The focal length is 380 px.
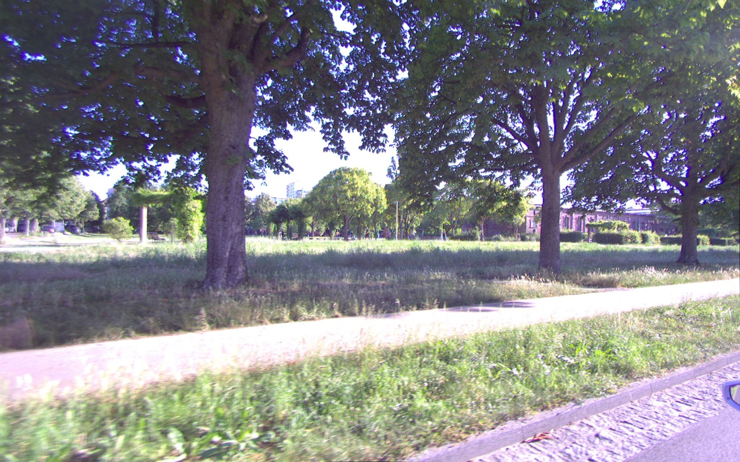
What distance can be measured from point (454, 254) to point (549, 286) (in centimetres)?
701

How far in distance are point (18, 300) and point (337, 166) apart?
37.2 metres

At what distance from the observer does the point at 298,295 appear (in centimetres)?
681

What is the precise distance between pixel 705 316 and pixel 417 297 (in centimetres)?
528

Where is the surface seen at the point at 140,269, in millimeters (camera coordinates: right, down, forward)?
(-5684, 832, 9269)

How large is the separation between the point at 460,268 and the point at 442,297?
192 inches

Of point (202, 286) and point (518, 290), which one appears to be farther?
point (518, 290)

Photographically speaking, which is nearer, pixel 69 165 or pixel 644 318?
pixel 644 318

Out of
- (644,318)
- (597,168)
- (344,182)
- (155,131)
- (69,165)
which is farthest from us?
(344,182)

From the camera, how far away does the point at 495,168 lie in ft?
46.8

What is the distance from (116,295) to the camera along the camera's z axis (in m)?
6.31

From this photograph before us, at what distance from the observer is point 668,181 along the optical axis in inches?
714

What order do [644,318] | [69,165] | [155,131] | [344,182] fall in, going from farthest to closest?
1. [344,182]
2. [69,165]
3. [155,131]
4. [644,318]

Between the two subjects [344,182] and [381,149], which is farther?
[344,182]

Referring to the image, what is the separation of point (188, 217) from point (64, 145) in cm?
1744

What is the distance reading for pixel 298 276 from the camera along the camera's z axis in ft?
28.9

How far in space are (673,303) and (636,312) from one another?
4.04ft

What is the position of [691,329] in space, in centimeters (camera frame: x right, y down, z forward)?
(495, 143, 590)

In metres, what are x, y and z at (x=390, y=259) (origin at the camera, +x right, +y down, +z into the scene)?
(0.71, 0.97, 14.90)

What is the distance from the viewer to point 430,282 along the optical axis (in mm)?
9002

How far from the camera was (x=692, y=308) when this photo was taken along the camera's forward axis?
294 inches

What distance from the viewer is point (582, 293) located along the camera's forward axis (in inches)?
353

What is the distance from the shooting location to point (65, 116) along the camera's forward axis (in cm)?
703
